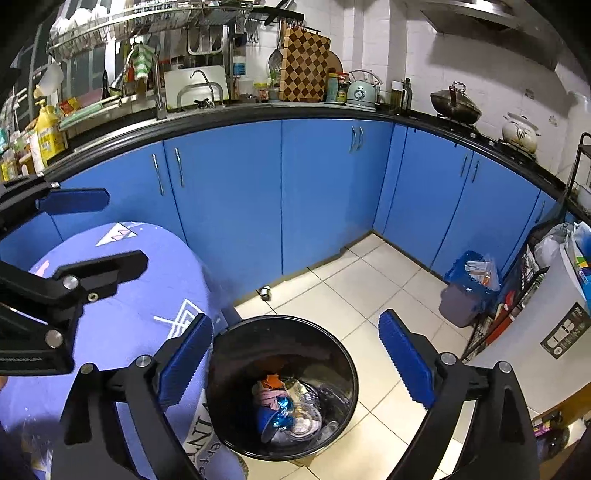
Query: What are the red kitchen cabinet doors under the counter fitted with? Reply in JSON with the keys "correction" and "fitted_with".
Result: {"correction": "the cabinet doors are blue, not red", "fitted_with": "metal handles"}
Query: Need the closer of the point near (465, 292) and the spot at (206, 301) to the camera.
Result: The spot at (206, 301)
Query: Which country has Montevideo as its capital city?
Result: Uruguay
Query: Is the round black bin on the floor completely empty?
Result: No, there is some rubbish at the bottom of it.
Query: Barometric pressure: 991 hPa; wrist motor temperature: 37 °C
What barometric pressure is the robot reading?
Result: 991 hPa
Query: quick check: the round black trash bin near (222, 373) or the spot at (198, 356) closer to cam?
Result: The spot at (198, 356)
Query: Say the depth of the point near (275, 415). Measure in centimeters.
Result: Approx. 35.2 centimeters
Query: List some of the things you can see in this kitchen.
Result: Cabinets, black bin, checkered board, kettle, dish rack, yellow bottle, tiled floor
